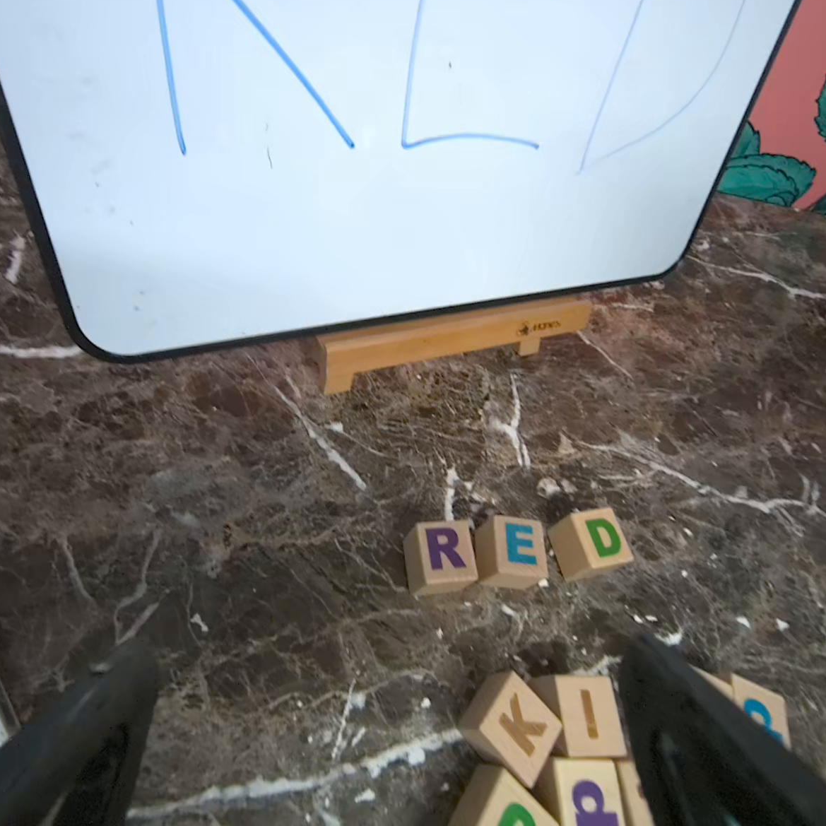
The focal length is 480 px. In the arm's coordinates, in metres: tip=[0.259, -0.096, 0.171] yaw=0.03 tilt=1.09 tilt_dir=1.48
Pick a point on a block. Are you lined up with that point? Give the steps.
Block: at (507, 724)
Spot straight below the gripper: (303, 707)
Offset right in the image ≈ 0.088 m
Offset up in the image ≈ -0.007 m
Image right, in the arm's axes = (cos(yaw), sin(yaw)) = (cos(0.03), sin(0.03)) = (1.000, 0.030)
Image up, in the arm's axes = (-sin(yaw), cos(yaw)) = (-0.030, 1.000)
Move = offset right * image right + offset up * image up = 0.088 * (1.000, 0.030) + (-0.007) * (-0.030, 1.000) = (0.088, -0.004) m
Goal = tip + move = (0.259, -0.096) + (0.088, -0.004) = (0.347, -0.100) m
Length of the move = sqrt(0.088^2 + (-0.004)^2) = 0.088 m
Lined up (within 0.02 m)? 0.088 >= 0.02, so no
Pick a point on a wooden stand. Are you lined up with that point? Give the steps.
Wooden stand: at (394, 344)
Spot straight below the gripper: (303, 707)
Offset right in the image ≈ 0.031 m
Offset up in the image ≈ 0.163 m
Image right, in the arm's axes = (cos(yaw), sin(yaw)) = (cos(0.03), sin(0.03)) = (1.000, 0.030)
Image up, in the arm's axes = (-sin(yaw), cos(yaw)) = (-0.030, 1.000)
Move = offset right * image right + offset up * image up = 0.031 * (1.000, 0.030) + 0.163 * (-0.030, 1.000) = (0.026, 0.164) m
Goal = tip + move = (0.259, -0.096) + (0.026, 0.164) = (0.285, 0.068) m
Length of the move = sqrt(0.026^2 + 0.164^2) = 0.166 m
Lined up (within 0.02 m)? 0.166 >= 0.02, so no
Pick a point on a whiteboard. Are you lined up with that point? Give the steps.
Whiteboard: at (295, 152)
Spot straight below the gripper: (303, 707)
Offset right in the image ≈ -0.034 m
Offset up in the image ≈ 0.193 m
Image right, in the arm's axes = (cos(yaw), sin(yaw)) = (cos(0.03), sin(0.03)) = (1.000, 0.030)
Image up, in the arm's axes = (-sin(yaw), cos(yaw)) = (-0.030, 1.000)
Move = offset right * image right + offset up * image up = -0.034 * (1.000, 0.030) + 0.193 * (-0.030, 1.000) = (-0.040, 0.192) m
Goal = tip + move = (0.259, -0.096) + (-0.040, 0.192) = (0.219, 0.096) m
Length of the move = sqrt((-0.040)^2 + 0.192^2) = 0.196 m
Lined up (within 0.02 m)? 0.196 >= 0.02, so no
